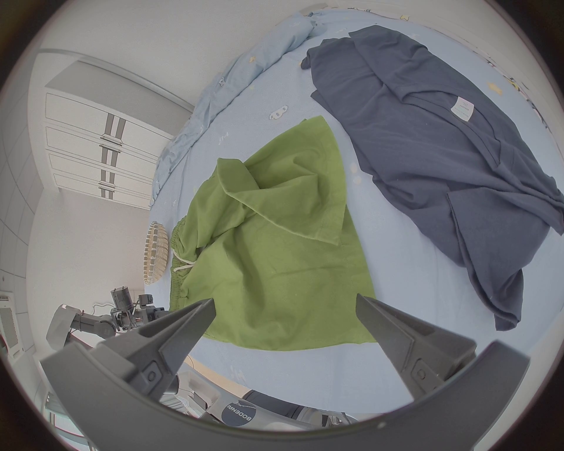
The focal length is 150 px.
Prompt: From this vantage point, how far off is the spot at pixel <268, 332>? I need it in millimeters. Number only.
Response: 196

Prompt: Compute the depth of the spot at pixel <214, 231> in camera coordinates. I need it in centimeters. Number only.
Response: 28.0

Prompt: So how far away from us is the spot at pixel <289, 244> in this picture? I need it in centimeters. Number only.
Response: 21.6

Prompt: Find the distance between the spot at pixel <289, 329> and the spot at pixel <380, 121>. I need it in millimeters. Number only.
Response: 312

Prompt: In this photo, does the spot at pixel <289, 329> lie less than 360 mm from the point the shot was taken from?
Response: yep

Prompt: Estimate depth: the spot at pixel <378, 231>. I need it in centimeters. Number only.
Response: 15.6

